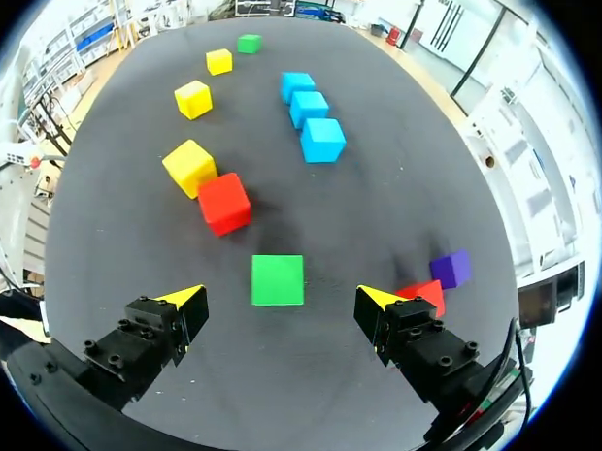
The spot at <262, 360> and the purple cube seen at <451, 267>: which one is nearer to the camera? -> The spot at <262, 360>.
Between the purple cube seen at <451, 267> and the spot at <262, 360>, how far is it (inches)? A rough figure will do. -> 7 in.
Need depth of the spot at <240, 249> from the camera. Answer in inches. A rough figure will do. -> 6 in.
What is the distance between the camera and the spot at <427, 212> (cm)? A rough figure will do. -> 18 cm.
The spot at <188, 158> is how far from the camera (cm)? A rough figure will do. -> 13 cm.
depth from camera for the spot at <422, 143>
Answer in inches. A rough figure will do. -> 9 in.
